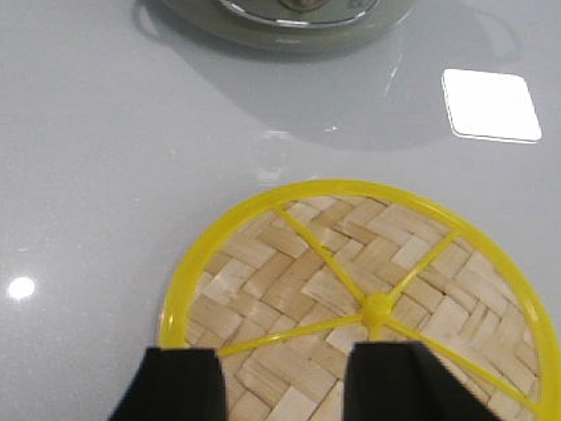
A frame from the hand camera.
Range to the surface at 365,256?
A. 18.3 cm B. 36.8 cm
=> B.
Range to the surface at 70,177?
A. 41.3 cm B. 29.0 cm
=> A.
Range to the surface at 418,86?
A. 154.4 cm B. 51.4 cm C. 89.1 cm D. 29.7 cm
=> B.
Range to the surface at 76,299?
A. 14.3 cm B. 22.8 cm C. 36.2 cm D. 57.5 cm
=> C.
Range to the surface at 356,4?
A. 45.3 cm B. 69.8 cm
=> A.
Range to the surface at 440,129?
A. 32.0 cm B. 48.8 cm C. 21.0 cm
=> B.
